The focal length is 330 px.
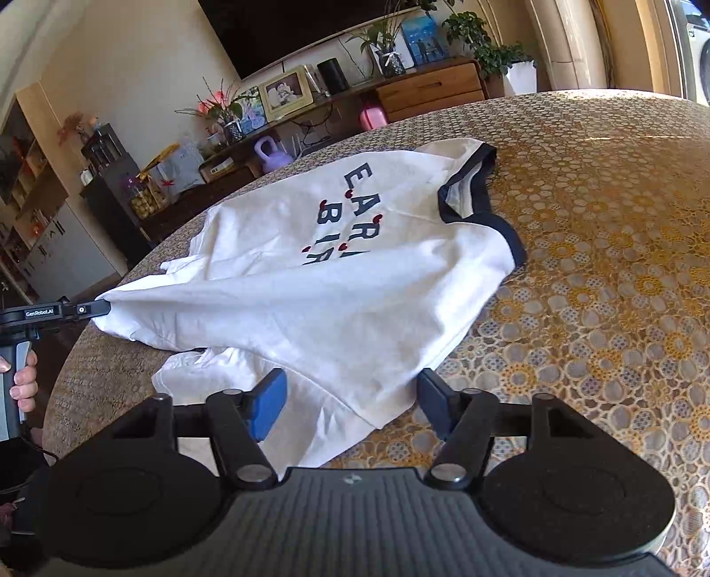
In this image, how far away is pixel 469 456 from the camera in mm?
60

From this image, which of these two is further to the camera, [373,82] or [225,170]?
[225,170]

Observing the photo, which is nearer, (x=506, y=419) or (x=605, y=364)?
(x=506, y=419)

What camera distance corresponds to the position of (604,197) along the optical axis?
21.1 cm

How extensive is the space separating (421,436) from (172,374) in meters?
0.180

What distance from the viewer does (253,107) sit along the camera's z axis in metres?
1.762

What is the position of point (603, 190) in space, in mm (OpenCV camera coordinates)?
(218, -92, 217)

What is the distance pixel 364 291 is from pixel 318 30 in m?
1.881

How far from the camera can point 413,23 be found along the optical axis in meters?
1.312

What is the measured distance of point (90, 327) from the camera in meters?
0.521

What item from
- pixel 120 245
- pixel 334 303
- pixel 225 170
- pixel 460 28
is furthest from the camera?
pixel 120 245

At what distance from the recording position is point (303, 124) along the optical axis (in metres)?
1.866

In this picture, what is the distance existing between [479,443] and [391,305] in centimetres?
11.5

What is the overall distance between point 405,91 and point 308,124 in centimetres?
74.1

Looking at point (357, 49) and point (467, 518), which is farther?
point (357, 49)

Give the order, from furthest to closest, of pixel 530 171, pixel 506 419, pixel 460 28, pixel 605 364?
pixel 460 28
pixel 530 171
pixel 605 364
pixel 506 419

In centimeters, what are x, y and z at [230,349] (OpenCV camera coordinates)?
(-8.3, 3.6, 21.6)

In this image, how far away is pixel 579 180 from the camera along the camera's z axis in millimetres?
239

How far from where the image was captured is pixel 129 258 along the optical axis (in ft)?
7.951

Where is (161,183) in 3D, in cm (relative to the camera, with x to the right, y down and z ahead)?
(-123.8, -72.7, 181.6)

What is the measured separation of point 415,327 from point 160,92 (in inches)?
98.83

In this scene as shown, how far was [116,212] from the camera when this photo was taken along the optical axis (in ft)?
6.765

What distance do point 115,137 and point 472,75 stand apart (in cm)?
259.3
